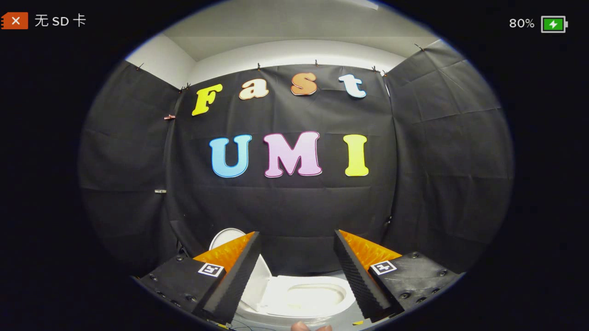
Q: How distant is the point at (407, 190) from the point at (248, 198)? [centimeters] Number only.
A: 109.1
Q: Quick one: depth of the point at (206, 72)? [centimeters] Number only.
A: 108.9
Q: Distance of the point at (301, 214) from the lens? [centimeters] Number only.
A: 93.5
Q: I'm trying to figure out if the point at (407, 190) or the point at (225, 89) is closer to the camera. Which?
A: point at (407, 190)
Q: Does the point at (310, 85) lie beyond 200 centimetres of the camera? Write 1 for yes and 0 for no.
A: 0
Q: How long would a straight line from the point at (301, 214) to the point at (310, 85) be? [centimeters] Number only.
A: 108.2
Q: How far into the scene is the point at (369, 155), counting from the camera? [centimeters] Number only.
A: 90.6
